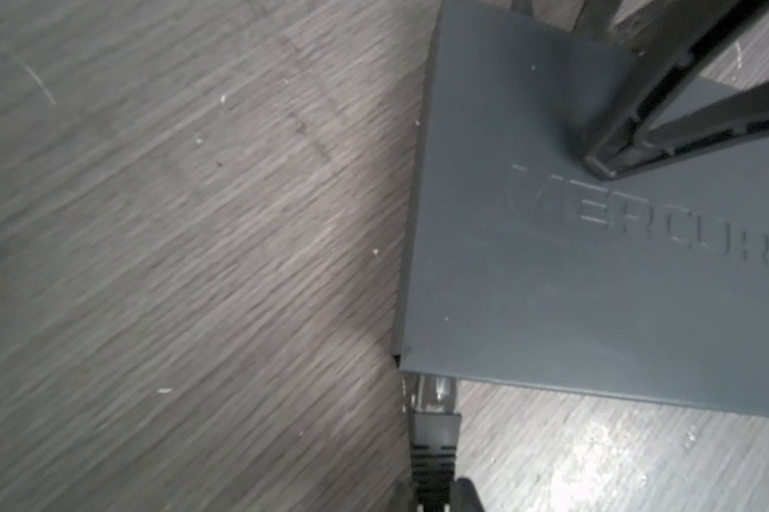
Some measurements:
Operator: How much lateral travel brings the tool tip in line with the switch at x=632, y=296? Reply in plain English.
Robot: Compared with the fingertips, the switch at x=632, y=296 sits off to the side by 6.2 centimeters to the right.
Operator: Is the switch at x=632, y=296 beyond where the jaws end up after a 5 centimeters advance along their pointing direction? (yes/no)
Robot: No
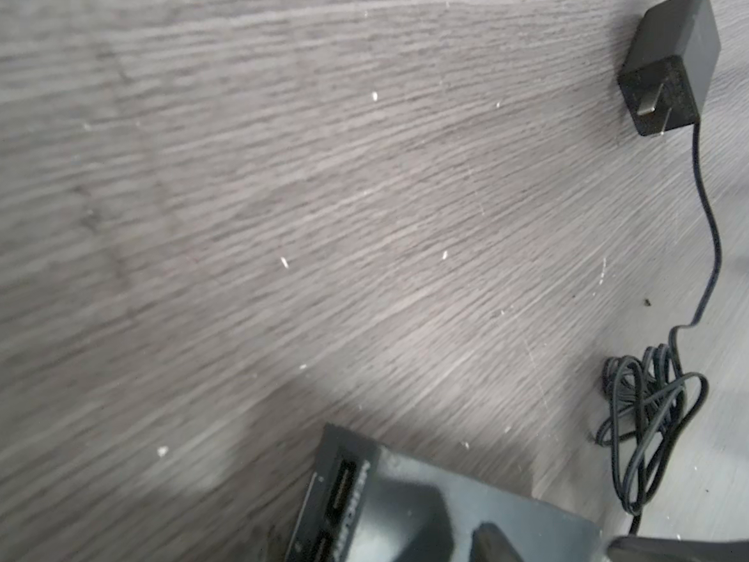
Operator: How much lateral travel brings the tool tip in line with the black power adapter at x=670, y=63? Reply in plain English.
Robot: Compared with the fingertips, the black power adapter at x=670, y=63 sits off to the side by 13.2 centimeters to the right.
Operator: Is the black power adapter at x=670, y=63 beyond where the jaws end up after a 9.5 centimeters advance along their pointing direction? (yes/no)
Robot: Yes
